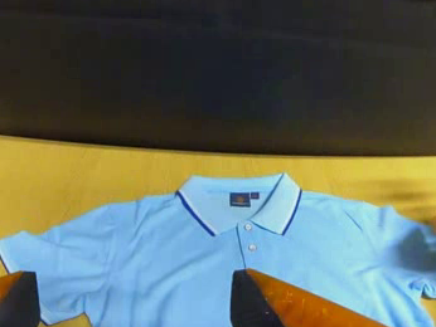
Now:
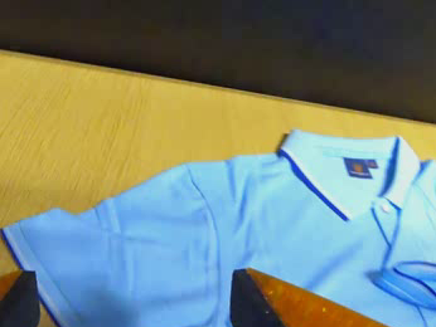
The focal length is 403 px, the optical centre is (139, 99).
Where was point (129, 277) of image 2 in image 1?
[59, 269]
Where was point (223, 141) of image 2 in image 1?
[142, 187]
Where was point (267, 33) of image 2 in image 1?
[162, 111]
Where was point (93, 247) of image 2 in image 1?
[42, 251]
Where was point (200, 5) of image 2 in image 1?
[112, 100]
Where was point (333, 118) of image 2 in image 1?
[239, 164]
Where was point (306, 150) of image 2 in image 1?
[196, 190]
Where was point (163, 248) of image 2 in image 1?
[82, 251]
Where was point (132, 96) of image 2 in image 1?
[83, 162]
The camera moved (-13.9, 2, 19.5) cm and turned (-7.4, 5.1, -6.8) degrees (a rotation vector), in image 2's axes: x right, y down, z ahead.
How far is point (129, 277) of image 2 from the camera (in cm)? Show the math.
In image 1: (59, 269)
Lens distortion: too large to triangulate
Depth ≈ 22.4 cm
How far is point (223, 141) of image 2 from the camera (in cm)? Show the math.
In image 1: (142, 187)
Lens distortion: too large to triangulate
Depth ≈ 35.5 cm
